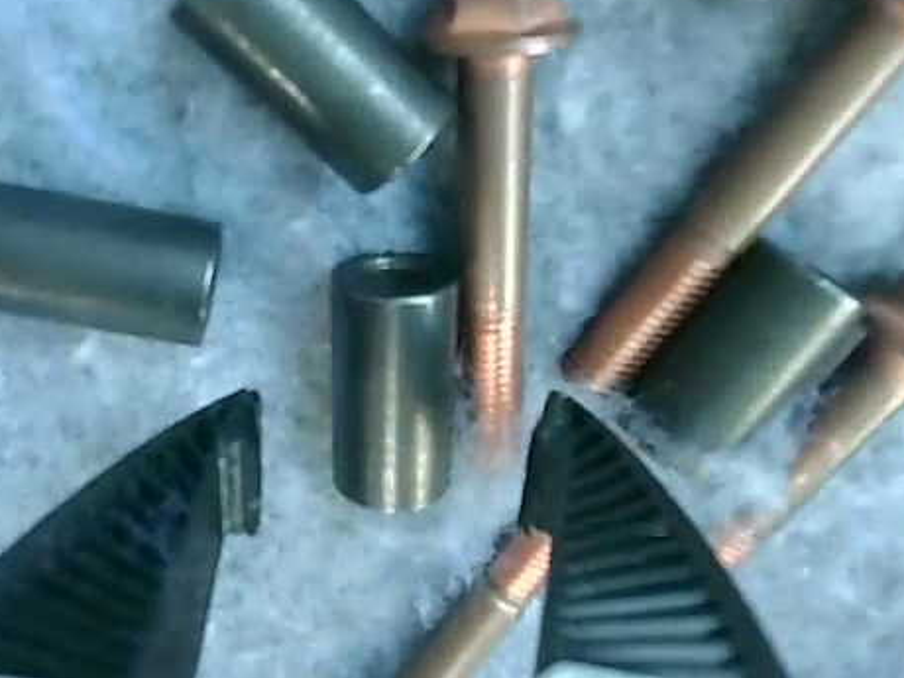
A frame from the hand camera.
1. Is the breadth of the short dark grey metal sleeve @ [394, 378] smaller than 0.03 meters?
Yes
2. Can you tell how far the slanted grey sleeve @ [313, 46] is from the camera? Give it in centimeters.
Looks like 10.6 centimeters.
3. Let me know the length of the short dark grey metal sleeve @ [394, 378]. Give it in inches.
Approximately 1.5 inches.
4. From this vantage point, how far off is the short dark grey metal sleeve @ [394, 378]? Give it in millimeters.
121 millimeters from the camera.
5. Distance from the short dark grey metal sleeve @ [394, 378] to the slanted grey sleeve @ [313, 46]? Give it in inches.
Just about 1.8 inches.
